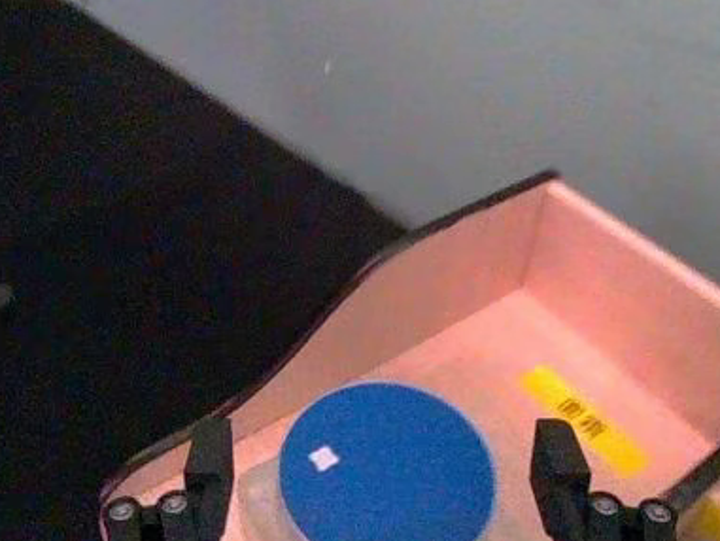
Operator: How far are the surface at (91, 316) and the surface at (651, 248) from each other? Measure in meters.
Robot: 0.289m
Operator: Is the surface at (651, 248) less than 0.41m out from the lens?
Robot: yes
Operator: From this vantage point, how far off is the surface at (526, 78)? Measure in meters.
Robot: 0.353m
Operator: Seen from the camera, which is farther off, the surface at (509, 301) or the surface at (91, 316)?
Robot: the surface at (91, 316)
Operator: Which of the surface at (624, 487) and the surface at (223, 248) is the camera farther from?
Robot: the surface at (223, 248)
